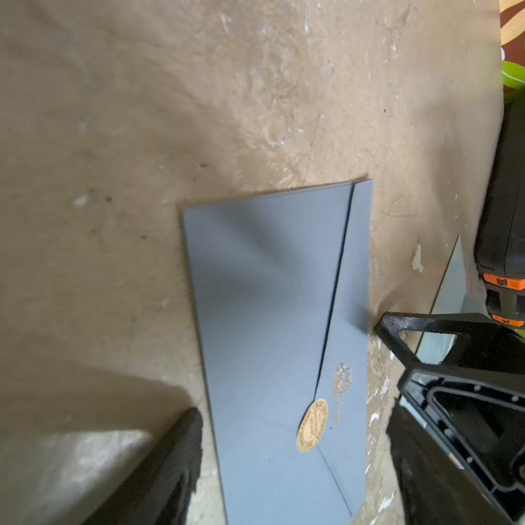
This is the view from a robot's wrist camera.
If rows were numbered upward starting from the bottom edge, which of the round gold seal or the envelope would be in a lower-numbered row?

the round gold seal

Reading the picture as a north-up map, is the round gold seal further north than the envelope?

no

